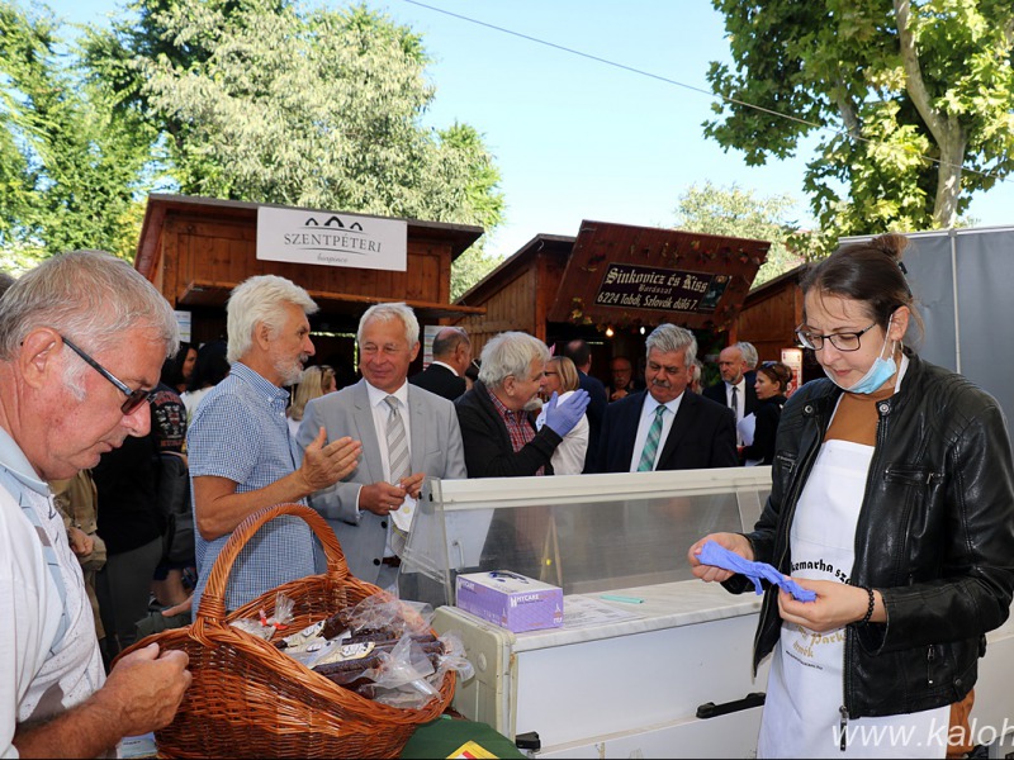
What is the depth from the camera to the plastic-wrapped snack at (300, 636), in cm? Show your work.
Opposite edges: (276, 645), (325, 621)
Actual size across the line of sight ≈ 11.5 cm
Apparent size = √((325 - 276)² + (645 - 621)²) = 55 px
Focal length ≈ 790 px
Depth = focal length × actual size / apparent size = 790 × 11.5 / 55 = 165.2 cm
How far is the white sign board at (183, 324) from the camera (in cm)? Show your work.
Opposite edges: (183, 310), (183, 342)
Actual size across the line of sight ≈ 36.2 cm
Apparent size = 342 - 310 = 32 px
Depth = focal length × actual size / apparent size = 790 × 36.2 / 32 = 893.7 cm
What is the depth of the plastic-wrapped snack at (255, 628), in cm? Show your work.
Opposite edges: (232, 621), (273, 636)
Actual size across the line of sight ≈ 9.1 cm
Apparent size = √((273 - 232)² + (636 - 621)²) = 44 px
Depth = focal length × actual size / apparent size = 790 × 9.1 / 44 = 163.4 cm
